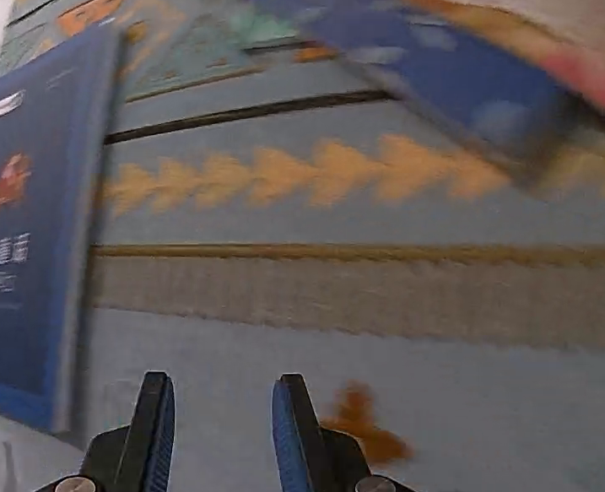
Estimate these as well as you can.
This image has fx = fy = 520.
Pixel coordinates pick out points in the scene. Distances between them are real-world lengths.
[request] Any idea how far the point at <559, 173> is from the point at <53, 165>? No need to be exact.
[reply] About 25 cm apart.
[request] Depth of the point at <36, 3> from the viewer? No need to be exact.
[reply] I'd say 33 cm.
[request] The point at <559, 173> is how far from the camera? No need to be exact.
[reply] Roughly 15 cm from the viewpoint.
